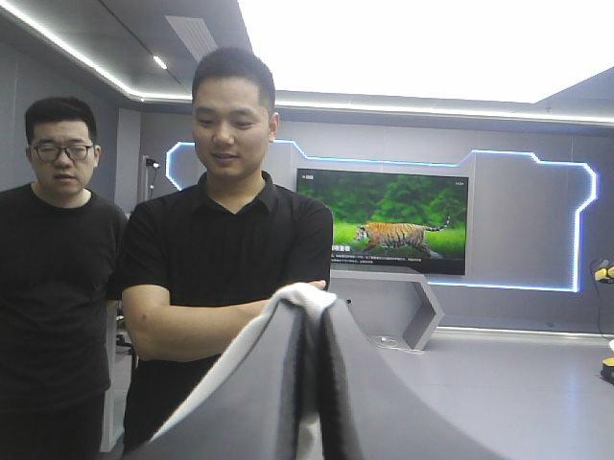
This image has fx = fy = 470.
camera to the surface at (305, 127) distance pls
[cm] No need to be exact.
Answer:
428 centimeters
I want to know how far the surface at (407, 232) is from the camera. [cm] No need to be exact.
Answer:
418 centimeters
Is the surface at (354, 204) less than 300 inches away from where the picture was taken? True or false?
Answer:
true
